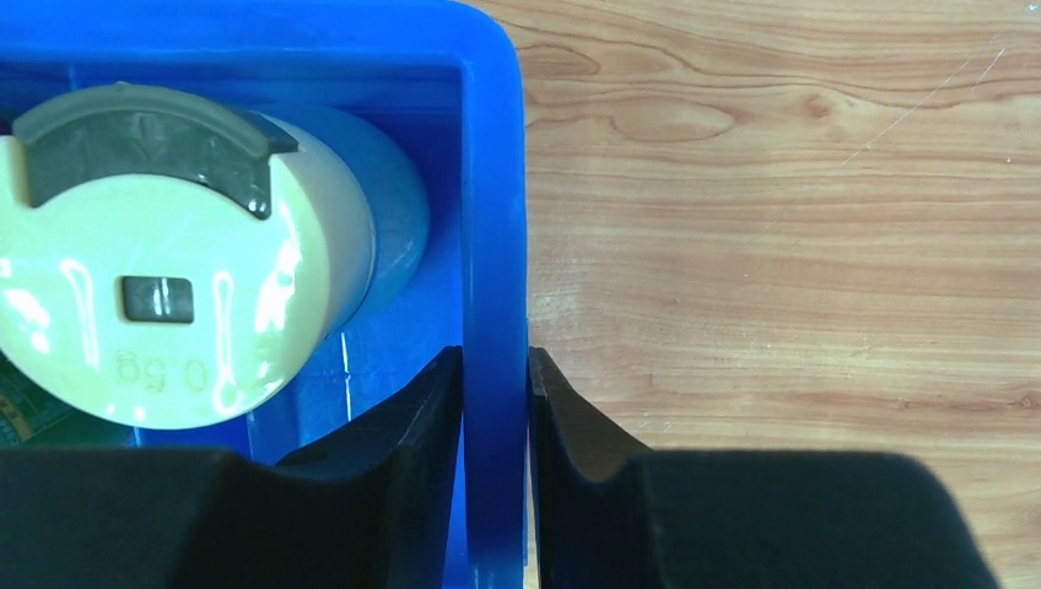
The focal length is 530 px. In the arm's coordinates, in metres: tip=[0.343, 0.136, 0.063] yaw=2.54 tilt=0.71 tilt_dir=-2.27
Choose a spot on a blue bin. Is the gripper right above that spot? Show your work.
Blue bin: at (406, 61)
Spot straight below the gripper: (494, 361)
Offset right in the picture ≈ -0.019 m
Offset up in the picture ≈ 0.073 m
Picture right, in the arm's axes = (cos(yaw), sin(yaw)) = (cos(2.54), sin(2.54)) = (-0.824, 0.566)
Picture up, in the arm's axes = (-sin(yaw), cos(yaw)) = (-0.566, -0.824)
Move = offset right × picture right + offset up × picture up = -0.019 × (-0.824, 0.566) + 0.073 × (-0.566, -0.824) = (-0.026, -0.071) m
Target = tip + move = (0.343, 0.136) + (-0.026, -0.071) = (0.317, 0.065) m
Distance to move = √((-0.026)² + (-0.071)²) = 0.076 m
Lined up (within 0.02 m)? 0.076 ≥ 0.02, so no
